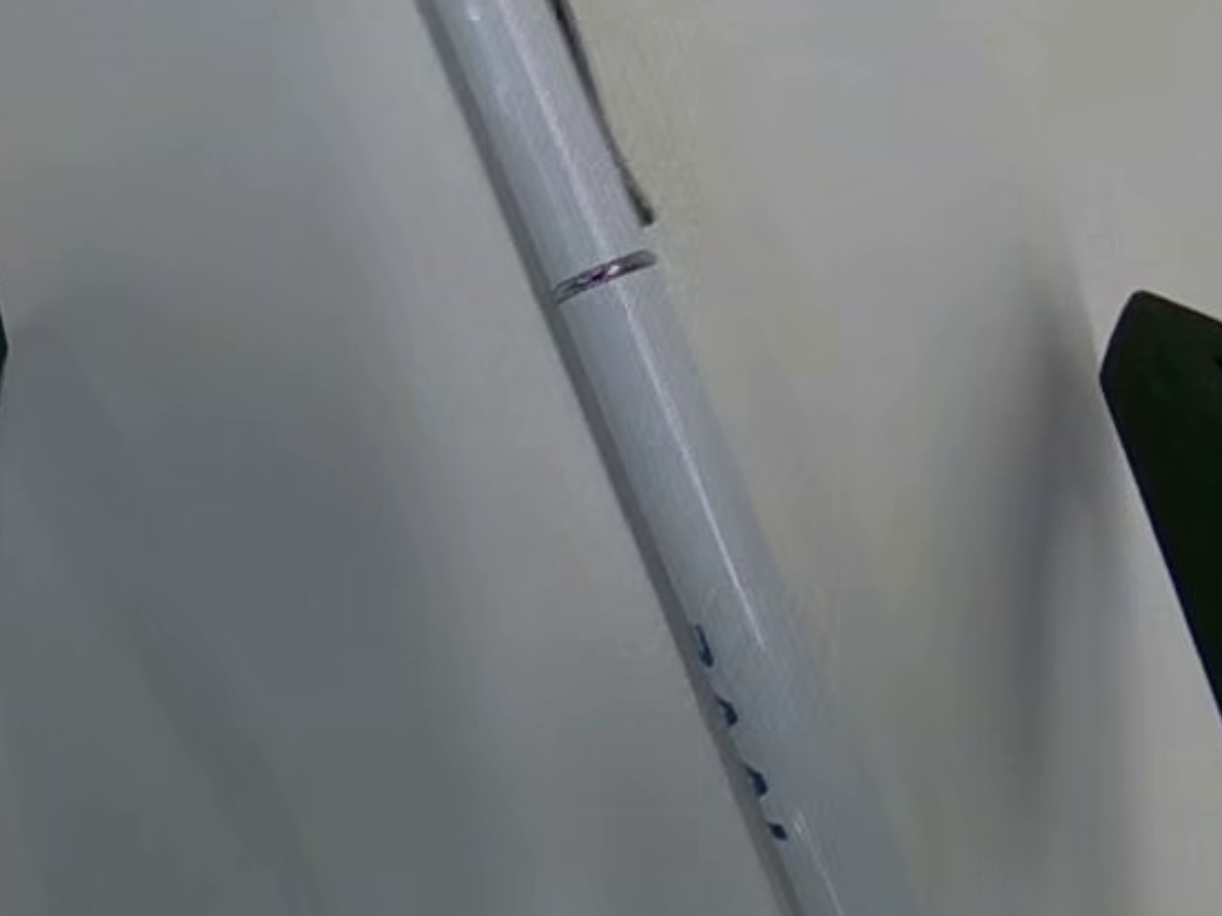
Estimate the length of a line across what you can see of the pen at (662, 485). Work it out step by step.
True size: about 1.2 cm
Opposite edges: (620, 503), (733, 457)
Size in pixels = sqrt((733 - 620)^2 + (503 - 457)^2) = 122 px
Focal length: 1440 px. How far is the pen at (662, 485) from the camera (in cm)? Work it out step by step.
Distance from the camera = focal length * true size / size in pixels = 1440 * 1.2 / 122 = 14.2 cm
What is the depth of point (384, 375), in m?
0.141
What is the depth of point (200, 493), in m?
0.139
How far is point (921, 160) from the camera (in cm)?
14.7
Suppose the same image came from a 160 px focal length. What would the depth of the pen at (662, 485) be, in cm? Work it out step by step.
Distance from the camera = focal length * true size / size in pixels = 160 * 1.2 / 122 = 1.6 cm
